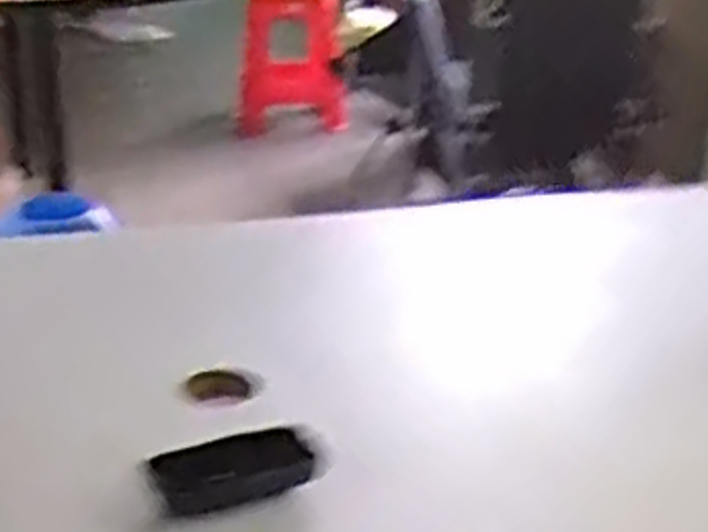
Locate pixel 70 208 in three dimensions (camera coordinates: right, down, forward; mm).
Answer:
(-576, -117, 2389)

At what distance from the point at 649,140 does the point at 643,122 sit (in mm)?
43

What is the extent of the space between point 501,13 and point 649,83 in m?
0.33

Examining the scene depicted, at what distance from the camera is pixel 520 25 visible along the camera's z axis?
7.942 feet

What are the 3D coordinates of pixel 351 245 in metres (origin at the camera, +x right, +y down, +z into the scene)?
(-0.002, -0.021, 1.211)

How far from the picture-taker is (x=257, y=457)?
0.74 meters

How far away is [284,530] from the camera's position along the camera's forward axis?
0.69 meters

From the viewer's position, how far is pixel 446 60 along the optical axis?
2.53m

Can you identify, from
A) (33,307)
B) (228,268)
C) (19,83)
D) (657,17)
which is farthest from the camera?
(19,83)

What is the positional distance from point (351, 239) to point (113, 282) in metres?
0.25

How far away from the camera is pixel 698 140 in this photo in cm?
243.7

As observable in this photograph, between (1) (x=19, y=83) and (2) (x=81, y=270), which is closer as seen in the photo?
(2) (x=81, y=270)

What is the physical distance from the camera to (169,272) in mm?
1155

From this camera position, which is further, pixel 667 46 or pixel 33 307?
pixel 667 46

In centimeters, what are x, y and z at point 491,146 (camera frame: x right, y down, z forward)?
(30.2, -26.1, 255.0)

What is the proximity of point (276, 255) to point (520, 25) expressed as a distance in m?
1.38

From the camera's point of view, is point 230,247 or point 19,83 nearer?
point 230,247

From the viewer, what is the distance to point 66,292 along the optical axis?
3.580ft

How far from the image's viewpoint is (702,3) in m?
2.32

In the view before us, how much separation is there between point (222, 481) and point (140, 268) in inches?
17.83

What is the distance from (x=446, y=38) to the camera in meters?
2.52

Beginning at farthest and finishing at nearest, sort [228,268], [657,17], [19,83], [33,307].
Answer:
1. [19,83]
2. [657,17]
3. [228,268]
4. [33,307]

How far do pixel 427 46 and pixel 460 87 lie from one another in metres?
0.12
